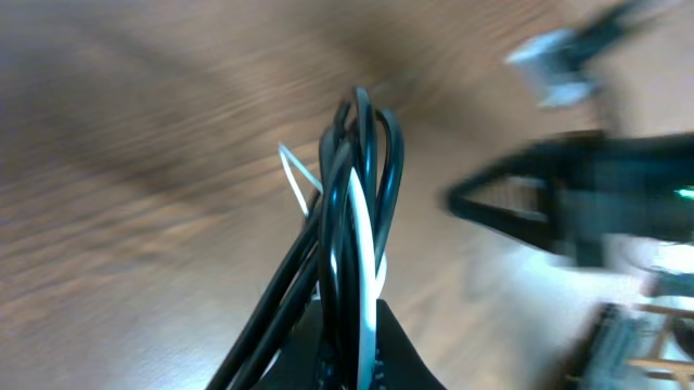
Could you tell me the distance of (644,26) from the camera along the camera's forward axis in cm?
61.9

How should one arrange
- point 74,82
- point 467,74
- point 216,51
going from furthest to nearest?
1. point 467,74
2. point 216,51
3. point 74,82

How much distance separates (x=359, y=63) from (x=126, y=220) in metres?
0.282

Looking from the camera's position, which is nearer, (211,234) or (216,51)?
(211,234)

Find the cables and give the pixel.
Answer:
(358, 185)

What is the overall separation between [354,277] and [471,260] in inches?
14.39

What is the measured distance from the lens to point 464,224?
422 mm

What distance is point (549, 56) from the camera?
188 millimetres

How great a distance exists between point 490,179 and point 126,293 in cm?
26.4

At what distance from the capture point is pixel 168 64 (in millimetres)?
300

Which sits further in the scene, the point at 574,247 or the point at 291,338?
the point at 574,247

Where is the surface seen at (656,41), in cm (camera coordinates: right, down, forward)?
(54.2, -27.2, 61.6)

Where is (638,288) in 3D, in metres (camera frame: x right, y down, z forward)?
(0.478, 0.155, 0.578)

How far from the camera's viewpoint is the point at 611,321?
494mm

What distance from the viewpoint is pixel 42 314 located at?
0.743 feet

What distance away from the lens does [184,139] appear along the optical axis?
0.293 meters

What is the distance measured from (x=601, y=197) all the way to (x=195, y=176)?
27.8 cm

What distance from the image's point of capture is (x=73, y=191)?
0.248 m
